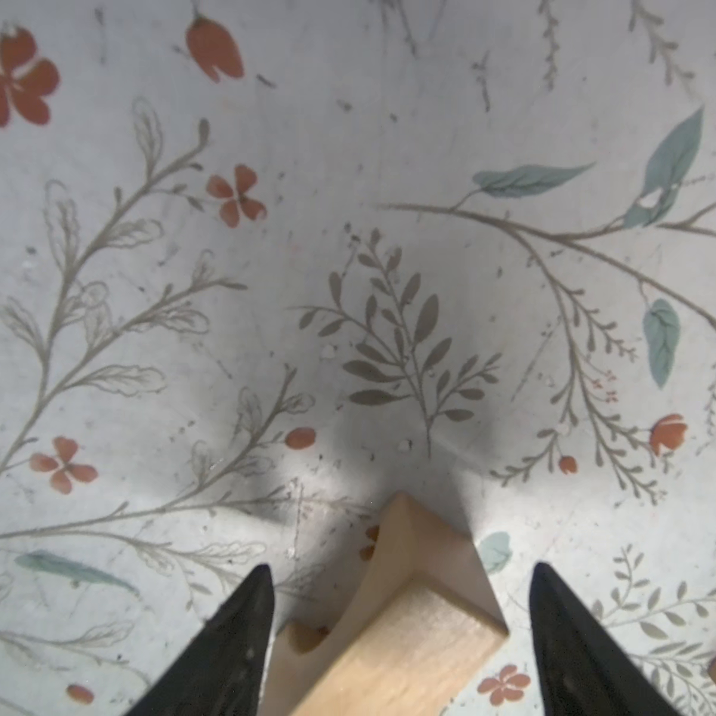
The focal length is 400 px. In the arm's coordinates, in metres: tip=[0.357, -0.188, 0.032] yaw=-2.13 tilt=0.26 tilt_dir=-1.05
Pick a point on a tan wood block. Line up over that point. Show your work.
Tan wood block: at (416, 633)
Going straight down, the gripper lands at: (397, 591)
Error right in the picture ≈ 0.002 m
Error up in the picture ≈ -0.002 m
Picture right, in the arm's axes = (cos(yaw), sin(yaw)) = (cos(-2.13), sin(-2.13)) = (-0.531, -0.848)
Picture up, in the arm's axes = (-sin(yaw), cos(yaw)) = (0.848, -0.531)
Move = error right × picture right + error up × picture up = 0.002 × (-0.531, -0.848) + (-0.002) × (0.848, -0.531) = (-0.003, -0.001) m
Goal = tip + move = (0.357, -0.188) + (-0.003, -0.001) = (0.354, -0.189) m
Length of the move = √((-0.003)² + (-0.001)²) = 0.003 m
Lined up to begin with (within 0.02 m)? 0.003 < 0.02, so yes
